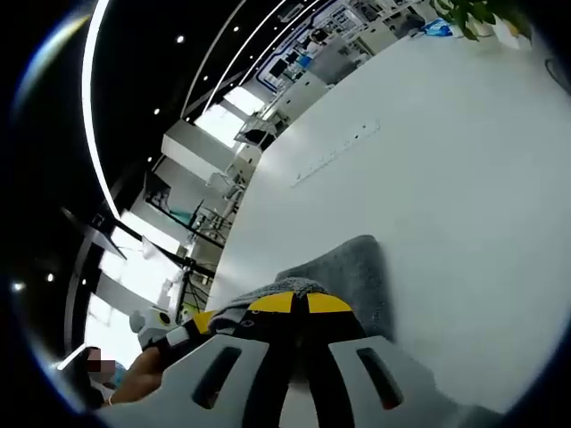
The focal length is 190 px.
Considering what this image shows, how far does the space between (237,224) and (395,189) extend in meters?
0.69

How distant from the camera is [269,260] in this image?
42.2cm

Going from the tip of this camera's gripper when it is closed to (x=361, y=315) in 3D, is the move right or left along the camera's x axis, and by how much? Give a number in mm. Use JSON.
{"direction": "right", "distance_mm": 63}

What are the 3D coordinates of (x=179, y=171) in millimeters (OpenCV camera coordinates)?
(-3199, -1022, 4494)

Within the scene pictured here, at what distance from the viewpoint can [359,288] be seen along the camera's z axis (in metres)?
0.20

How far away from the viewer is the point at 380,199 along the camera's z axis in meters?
0.26

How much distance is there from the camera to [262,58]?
520.5 centimetres

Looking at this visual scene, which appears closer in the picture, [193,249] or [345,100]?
[345,100]

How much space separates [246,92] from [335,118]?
7.00 meters

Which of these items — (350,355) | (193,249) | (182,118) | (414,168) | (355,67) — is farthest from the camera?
(182,118)

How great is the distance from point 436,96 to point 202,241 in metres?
2.46

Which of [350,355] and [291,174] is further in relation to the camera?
[291,174]

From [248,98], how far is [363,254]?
718.3cm

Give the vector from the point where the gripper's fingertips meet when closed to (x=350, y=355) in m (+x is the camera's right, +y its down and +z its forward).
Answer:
(0.008, -0.004, -0.079)

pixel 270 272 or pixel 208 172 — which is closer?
pixel 270 272

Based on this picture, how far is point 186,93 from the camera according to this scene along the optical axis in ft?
11.05

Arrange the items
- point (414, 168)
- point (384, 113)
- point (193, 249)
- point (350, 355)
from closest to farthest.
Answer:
point (350, 355) → point (414, 168) → point (384, 113) → point (193, 249)

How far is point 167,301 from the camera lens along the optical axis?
330.1cm

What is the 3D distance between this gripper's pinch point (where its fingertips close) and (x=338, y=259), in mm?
133

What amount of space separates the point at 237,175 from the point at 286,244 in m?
3.86

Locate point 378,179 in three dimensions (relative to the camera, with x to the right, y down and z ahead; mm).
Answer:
(136, -46, 283)

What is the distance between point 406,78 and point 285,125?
2.56m

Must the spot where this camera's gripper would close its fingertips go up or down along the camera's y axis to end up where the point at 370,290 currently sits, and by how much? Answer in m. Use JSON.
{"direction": "down", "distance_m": 0.038}

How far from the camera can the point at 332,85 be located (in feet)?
5.10

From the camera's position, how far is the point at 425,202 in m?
0.20

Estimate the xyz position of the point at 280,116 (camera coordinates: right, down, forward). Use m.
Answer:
(-0.228, -1.472, 2.770)

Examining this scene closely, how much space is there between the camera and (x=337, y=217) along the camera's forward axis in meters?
0.32
